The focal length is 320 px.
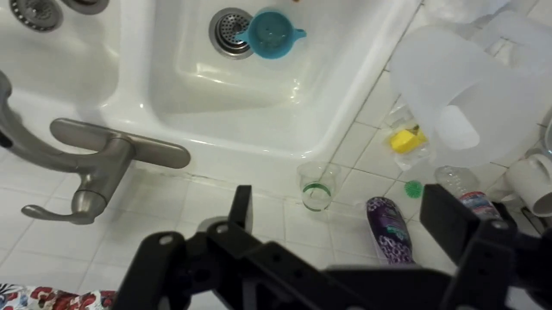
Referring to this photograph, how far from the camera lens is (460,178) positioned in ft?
2.34

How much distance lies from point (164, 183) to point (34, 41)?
0.41 metres

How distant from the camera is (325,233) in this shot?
27.68 inches

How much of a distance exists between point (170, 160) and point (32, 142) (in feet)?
0.88

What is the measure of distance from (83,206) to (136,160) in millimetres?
182

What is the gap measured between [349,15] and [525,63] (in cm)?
33.2

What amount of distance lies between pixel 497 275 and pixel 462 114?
0.46 meters

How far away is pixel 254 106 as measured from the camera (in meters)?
0.78

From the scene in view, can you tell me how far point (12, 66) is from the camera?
60.7 centimetres

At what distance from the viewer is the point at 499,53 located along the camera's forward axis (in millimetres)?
444

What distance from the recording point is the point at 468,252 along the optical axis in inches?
3.67

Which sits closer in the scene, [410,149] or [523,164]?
[410,149]

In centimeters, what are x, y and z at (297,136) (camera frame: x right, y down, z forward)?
(4.3, -4.6, 71.1)

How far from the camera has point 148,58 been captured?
56.3cm

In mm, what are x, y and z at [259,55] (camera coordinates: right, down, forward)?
(-40, -217, 676)

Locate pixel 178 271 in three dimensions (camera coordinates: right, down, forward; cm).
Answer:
(-3.2, 3.7, 10.2)

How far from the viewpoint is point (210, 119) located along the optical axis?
0.69 meters

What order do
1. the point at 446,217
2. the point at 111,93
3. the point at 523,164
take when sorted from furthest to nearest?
the point at 523,164
the point at 111,93
the point at 446,217

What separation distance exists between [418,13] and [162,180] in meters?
0.57

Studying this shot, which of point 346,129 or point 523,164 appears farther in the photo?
point 523,164

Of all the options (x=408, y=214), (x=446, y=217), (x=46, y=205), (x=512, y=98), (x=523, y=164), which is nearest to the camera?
(x=446, y=217)

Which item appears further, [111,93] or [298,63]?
[298,63]

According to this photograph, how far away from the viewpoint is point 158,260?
97 millimetres
